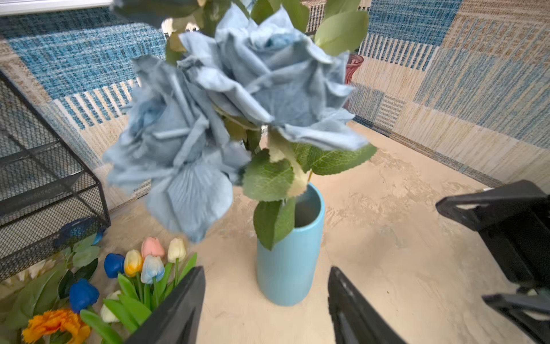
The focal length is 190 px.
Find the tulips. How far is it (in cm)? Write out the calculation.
Position in the image: (149, 262)
Endpoints: (142, 268), (164, 272)
Size in pixels = √((164 - 142)² + (272 - 268)²) = 22 px
Physical size ≈ 3.7 cm
Depth = focal length · physical size / size in pixels = 190 · 3.7 / 22 = 32.0 cm
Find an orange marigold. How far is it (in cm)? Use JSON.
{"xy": [56, 325], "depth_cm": 28.1}
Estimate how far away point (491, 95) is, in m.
0.465
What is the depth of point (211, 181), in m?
0.097
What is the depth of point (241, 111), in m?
0.086
